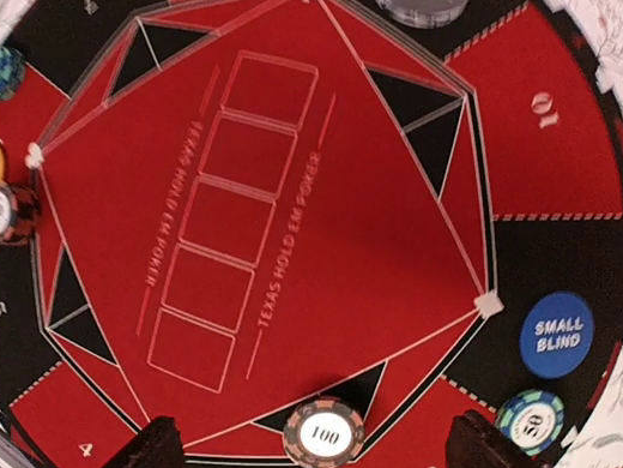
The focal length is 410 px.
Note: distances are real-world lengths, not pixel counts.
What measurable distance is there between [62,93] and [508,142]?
0.272 meters

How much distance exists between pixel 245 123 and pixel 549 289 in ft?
0.617

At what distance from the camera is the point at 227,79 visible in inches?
8.31

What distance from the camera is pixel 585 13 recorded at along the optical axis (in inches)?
7.68

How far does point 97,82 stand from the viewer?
21.9cm

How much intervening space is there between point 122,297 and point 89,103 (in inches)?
4.74

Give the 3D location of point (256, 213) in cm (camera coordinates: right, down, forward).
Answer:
(-2.8, -1.1, 20.9)

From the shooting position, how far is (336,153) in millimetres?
206

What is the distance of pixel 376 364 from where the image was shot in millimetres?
203

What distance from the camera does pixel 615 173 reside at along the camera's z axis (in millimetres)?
192

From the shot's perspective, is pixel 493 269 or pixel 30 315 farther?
pixel 30 315

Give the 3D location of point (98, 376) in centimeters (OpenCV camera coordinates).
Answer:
(-13.0, 8.7, 21.6)

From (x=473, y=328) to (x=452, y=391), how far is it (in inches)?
1.43

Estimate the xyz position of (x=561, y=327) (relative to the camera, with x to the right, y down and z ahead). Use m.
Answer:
(0.137, 0.051, 0.191)

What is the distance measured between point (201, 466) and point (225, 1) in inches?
10.86

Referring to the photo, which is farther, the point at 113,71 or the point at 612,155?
the point at 113,71

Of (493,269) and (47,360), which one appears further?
(47,360)

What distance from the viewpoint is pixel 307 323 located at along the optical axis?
20.6 centimetres

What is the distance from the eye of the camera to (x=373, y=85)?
204mm

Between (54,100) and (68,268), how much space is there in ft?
0.362

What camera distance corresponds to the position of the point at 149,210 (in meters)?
0.214
